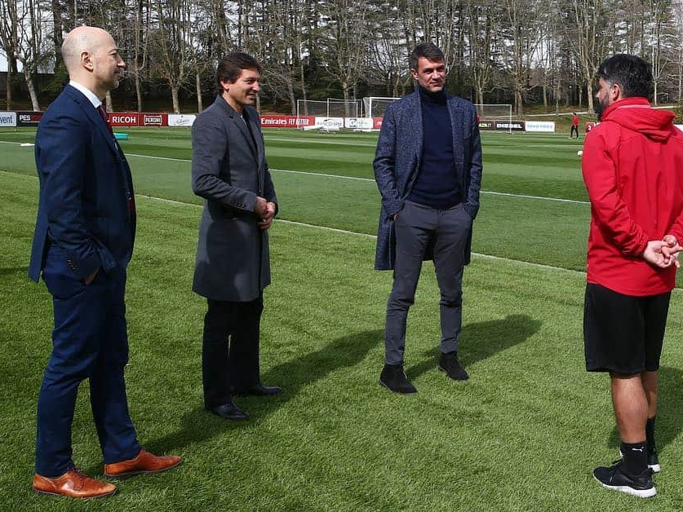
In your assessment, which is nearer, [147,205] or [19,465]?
[19,465]

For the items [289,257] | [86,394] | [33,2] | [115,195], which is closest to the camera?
[115,195]

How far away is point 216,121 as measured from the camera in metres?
4.35

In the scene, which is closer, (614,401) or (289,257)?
(614,401)

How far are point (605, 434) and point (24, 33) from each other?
69.4 m

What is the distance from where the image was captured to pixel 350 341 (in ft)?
20.0

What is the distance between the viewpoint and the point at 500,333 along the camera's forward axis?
20.7ft

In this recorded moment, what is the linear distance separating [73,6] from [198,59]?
1091cm

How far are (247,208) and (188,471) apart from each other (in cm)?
134

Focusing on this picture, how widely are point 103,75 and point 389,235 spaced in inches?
87.7

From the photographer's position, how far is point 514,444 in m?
4.20

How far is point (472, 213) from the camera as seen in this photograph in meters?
5.09

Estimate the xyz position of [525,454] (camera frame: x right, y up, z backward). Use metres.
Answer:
(0.91, -0.98, -4.08)

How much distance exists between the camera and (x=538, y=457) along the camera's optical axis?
4.05m

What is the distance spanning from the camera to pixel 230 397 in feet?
15.2

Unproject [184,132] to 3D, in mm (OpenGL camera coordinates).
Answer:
(-8763, 6884, -46545)

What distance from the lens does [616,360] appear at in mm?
3579

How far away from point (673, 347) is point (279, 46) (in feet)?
245

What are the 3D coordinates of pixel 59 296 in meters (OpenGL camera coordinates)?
(-1.13, -0.16, -3.38)

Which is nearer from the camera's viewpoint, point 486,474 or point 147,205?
point 486,474

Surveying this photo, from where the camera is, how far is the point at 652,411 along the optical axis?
3.88 meters

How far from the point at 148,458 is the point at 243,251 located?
1.19 metres

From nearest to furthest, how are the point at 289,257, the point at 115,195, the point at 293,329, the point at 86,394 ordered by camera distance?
the point at 115,195 → the point at 86,394 → the point at 293,329 → the point at 289,257
